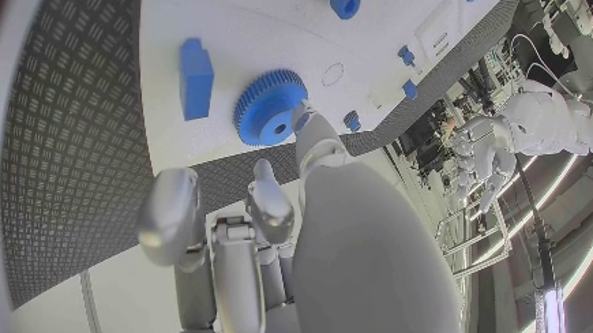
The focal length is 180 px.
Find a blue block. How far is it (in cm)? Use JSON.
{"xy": [196, 78], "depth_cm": 5.8}
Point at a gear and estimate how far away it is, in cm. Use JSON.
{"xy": [270, 109], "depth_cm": 11.9}
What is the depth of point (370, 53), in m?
0.155
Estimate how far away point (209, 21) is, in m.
0.062
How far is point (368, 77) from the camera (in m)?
0.195
